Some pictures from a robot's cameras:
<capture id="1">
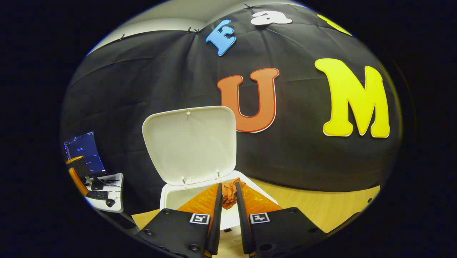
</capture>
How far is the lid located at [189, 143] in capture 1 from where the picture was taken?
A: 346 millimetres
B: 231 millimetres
B: 231 millimetres
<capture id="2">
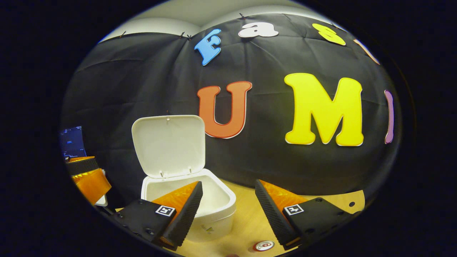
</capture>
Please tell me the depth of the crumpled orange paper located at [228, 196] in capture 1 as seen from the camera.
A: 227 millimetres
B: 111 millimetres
B: 111 millimetres
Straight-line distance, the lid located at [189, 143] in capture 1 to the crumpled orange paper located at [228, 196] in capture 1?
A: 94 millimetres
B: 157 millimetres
B: 157 millimetres
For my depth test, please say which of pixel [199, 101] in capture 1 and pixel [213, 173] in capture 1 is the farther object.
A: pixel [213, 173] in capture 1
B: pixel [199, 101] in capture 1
B: pixel [199, 101] in capture 1
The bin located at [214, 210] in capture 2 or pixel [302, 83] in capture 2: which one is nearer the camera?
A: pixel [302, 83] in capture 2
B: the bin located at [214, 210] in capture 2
B: the bin located at [214, 210] in capture 2
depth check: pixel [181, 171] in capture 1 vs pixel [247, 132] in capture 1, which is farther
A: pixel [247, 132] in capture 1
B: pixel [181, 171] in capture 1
A: pixel [247, 132] in capture 1
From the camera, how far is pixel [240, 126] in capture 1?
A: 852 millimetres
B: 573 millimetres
B: 573 millimetres
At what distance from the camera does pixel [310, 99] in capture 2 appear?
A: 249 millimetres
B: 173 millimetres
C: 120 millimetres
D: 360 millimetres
D: 360 millimetres
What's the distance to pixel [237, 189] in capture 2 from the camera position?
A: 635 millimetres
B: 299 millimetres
A: 635 millimetres
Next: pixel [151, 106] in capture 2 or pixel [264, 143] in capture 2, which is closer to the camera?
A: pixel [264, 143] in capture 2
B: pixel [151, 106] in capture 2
A: pixel [264, 143] in capture 2
